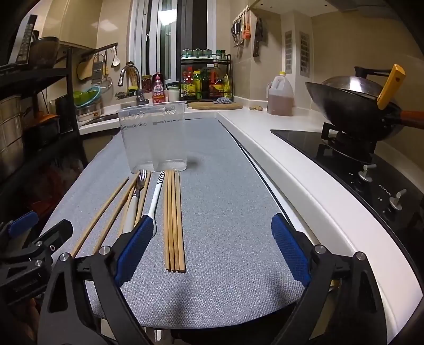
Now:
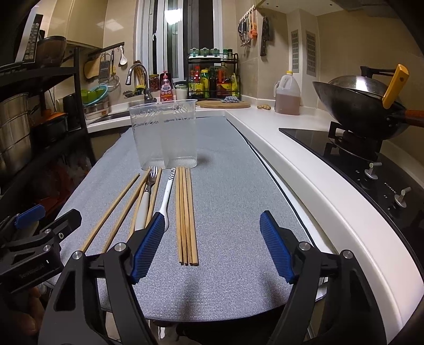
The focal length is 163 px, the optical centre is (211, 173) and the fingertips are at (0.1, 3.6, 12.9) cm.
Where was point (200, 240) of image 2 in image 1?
[188, 247]
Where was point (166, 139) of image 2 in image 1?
[155, 142]
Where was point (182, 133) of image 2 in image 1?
[171, 135]
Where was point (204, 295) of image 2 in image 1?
[192, 302]
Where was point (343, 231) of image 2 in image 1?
[334, 234]
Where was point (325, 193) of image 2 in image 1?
[316, 197]
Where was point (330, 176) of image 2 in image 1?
[322, 178]
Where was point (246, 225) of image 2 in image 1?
[235, 230]
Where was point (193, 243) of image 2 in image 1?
[180, 249]
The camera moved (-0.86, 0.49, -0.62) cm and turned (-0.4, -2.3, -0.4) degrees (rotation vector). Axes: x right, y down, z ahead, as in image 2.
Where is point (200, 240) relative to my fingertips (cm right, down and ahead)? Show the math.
Match in image 1: (188, 247)
Lens distortion: small
With the camera's turn undone = (188, 247) rotated by (0.4, 2.3, 0.4) degrees = (194, 245)
Disparity in x = 194 − 200 = -6 px, too small to triangulate
Depth by eye ≈ 20.5 cm
Right of the camera ≈ -1.5 cm
Down from the camera ≈ 9.0 cm
From the fingertips = (right, down, depth) − fingertips = (-1.5, 9.0, 20.5) − (0.1, 3.6, 12.9) = (-1.6, 5.4, 7.6) cm
Would the fingertips close on that exact spot? no
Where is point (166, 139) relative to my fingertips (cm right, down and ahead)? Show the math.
Match in image 1: (155, 142)
Lens distortion: small
With the camera's turn undone = (155, 142) rotated by (0.4, 2.3, 0.4) degrees = (162, 141)
Disparity in x = 162 − 166 = -4 px, too small to triangulate
Depth by eye ≈ 34.3 cm
Right of the camera ≈ -10.0 cm
Down from the camera ≈ -7.4 cm
From the fingertips = (right, down, depth) − fingertips = (-10.0, -7.4, 34.3) − (0.1, 3.6, 12.9) = (-10.1, -11.0, 21.4) cm
Would the fingertips close on that exact spot? no
